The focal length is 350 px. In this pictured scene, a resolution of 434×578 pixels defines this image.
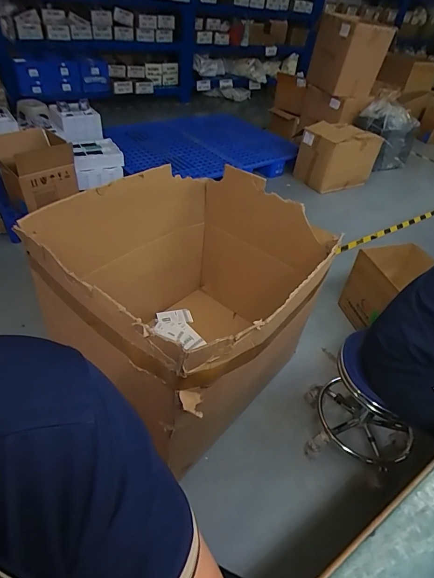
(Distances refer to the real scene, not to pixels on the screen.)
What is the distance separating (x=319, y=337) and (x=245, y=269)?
0.51 meters

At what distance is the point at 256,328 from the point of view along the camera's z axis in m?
0.69

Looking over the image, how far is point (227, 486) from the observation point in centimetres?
107.6

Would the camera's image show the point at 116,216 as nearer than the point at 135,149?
Yes

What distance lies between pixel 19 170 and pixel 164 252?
769 millimetres

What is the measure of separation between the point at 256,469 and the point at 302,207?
86.4cm

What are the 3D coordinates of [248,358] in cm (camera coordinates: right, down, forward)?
(6.7, 15.0, 75.4)

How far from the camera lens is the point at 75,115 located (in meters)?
2.22

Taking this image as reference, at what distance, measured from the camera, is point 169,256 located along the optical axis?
1.43m

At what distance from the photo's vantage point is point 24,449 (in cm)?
16.4

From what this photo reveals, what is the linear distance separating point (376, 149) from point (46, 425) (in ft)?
9.00

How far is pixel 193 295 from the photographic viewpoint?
64.58 inches

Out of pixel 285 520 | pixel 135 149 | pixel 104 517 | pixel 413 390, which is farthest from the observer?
pixel 135 149

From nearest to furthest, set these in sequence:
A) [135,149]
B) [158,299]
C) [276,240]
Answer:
[276,240] < [158,299] < [135,149]

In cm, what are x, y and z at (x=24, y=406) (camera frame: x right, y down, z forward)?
(-9.5, 5.8, 17.2)

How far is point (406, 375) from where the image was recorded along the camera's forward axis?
2.663 feet

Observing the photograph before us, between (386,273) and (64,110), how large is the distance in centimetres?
212.9

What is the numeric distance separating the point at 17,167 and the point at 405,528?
1773 millimetres

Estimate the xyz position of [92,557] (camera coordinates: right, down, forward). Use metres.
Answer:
(-0.073, 0.157, 0.204)

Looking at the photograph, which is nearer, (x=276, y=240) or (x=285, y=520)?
(x=285, y=520)

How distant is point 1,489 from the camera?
0.16 meters

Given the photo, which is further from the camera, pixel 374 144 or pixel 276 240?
pixel 374 144

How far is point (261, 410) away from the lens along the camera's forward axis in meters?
1.28
